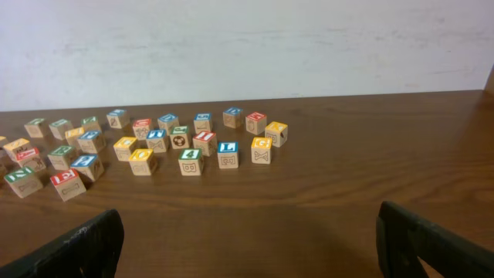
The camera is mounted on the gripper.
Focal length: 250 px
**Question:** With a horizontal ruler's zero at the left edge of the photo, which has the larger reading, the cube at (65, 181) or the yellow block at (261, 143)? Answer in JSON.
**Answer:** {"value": "the yellow block"}

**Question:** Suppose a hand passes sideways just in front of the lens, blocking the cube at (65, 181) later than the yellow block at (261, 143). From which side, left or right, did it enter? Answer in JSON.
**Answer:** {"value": "right"}

